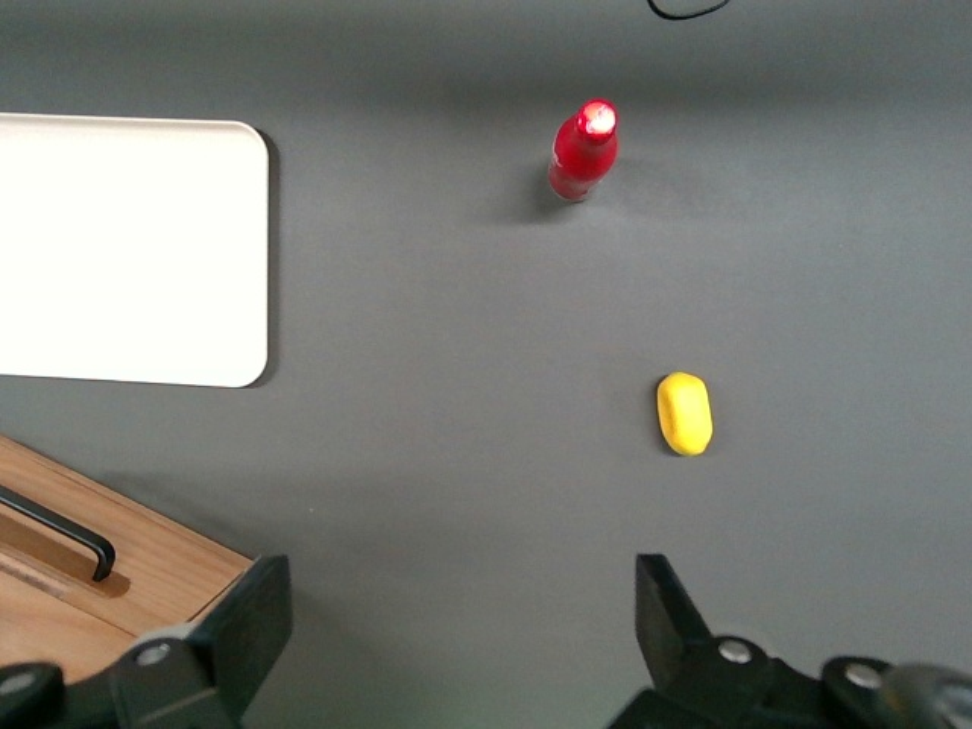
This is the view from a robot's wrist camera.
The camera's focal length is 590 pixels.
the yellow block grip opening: 1.8 in
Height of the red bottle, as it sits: 7.0 in
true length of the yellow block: 3.2 in
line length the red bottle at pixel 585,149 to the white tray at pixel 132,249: 18.6 in
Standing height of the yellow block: 1.8 in
